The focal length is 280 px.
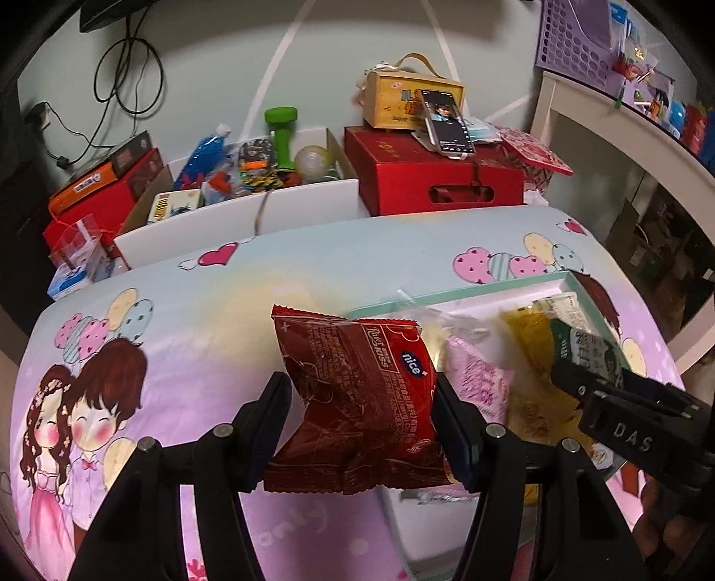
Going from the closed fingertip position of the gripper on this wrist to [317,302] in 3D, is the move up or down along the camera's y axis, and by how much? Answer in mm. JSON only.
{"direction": "up", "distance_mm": 40}

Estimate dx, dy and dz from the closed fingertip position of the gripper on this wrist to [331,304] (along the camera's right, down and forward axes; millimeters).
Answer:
(-25, -38, 150)

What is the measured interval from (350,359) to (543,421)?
0.172 metres

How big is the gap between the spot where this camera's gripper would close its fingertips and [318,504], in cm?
12.0

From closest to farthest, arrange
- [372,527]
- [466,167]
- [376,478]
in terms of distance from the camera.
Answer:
[376,478], [372,527], [466,167]

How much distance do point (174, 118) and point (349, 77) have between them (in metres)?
0.418

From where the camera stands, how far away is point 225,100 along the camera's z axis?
43.3 cm

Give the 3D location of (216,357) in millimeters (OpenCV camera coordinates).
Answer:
(-135, 48, 239)

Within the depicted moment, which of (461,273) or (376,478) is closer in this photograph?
(376,478)

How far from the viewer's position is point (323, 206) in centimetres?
38.2

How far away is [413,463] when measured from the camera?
82mm

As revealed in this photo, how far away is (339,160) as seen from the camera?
47.4cm

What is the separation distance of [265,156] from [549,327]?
58.1 cm

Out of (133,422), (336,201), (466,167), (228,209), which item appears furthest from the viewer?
(466,167)

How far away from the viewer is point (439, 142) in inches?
16.13

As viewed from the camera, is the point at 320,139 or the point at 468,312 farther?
the point at 320,139

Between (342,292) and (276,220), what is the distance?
175mm

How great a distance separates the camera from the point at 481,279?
0.305m

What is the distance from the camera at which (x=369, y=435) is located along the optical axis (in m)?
0.080

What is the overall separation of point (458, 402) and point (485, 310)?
8.44 inches

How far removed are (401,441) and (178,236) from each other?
0.416 m

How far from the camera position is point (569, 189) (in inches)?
32.89

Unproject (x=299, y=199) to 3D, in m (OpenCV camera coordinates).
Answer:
(-0.081, -0.154, 0.364)

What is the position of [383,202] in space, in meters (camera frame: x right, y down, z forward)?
(0.045, -0.172, 0.425)

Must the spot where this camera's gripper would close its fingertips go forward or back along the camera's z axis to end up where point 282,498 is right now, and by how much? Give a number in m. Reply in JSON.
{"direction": "forward", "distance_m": 0.036}

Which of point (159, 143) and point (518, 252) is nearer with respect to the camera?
point (518, 252)

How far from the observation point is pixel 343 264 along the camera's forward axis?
0.317 meters
